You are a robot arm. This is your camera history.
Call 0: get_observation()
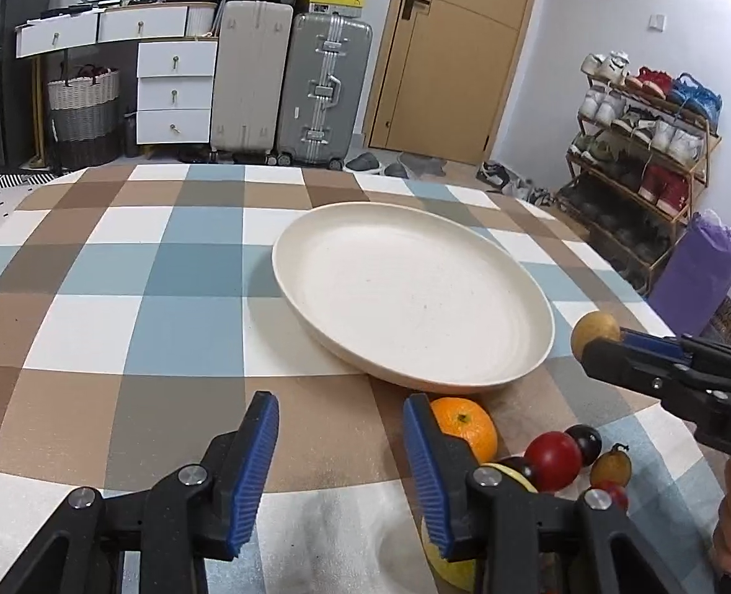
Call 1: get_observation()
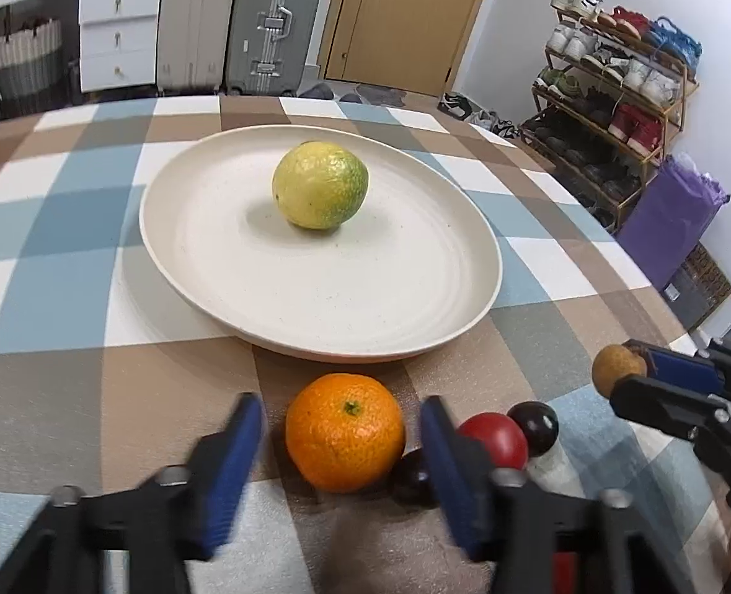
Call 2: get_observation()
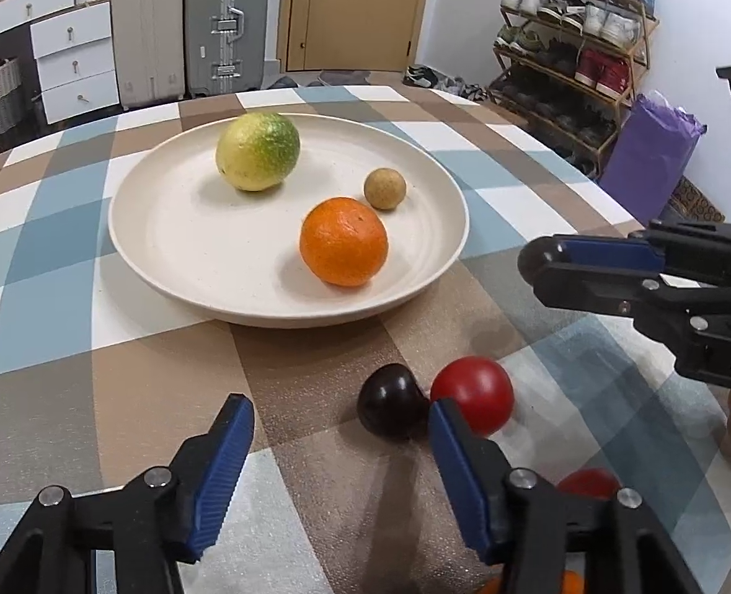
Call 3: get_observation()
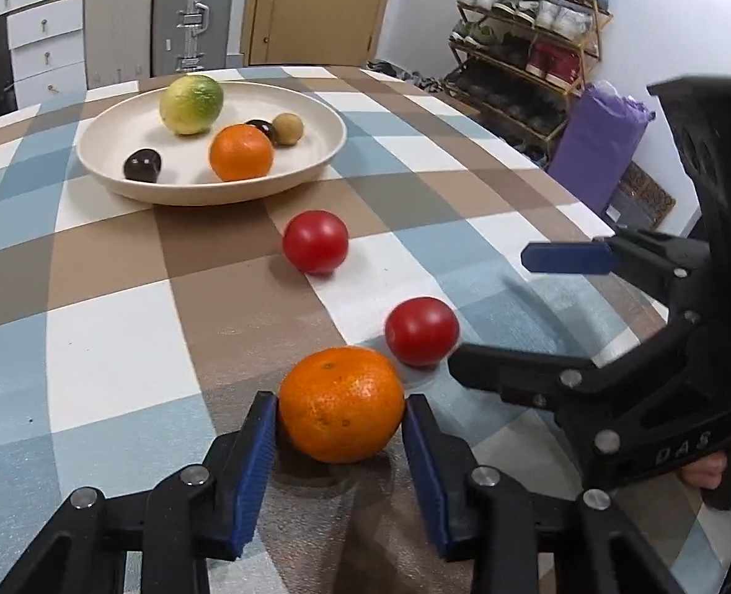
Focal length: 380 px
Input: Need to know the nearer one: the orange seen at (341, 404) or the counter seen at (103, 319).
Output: orange
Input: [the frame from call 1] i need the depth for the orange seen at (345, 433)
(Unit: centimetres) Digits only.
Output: 10.7
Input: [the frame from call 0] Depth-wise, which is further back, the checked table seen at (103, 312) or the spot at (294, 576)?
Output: checked table seen at (103, 312)
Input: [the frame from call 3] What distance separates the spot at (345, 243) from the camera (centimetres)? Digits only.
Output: 18.0
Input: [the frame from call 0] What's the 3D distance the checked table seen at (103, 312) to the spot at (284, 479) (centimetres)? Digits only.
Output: 14.8
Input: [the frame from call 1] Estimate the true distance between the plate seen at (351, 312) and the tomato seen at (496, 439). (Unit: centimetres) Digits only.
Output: 9.0
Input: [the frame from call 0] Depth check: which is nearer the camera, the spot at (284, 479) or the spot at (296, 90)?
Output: spot at (284, 479)
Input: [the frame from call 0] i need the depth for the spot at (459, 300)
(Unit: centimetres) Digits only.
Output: 27.8
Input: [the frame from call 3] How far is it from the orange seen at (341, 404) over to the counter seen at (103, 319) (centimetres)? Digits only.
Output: 11.7
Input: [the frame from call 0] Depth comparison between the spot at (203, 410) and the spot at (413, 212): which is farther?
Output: spot at (413, 212)
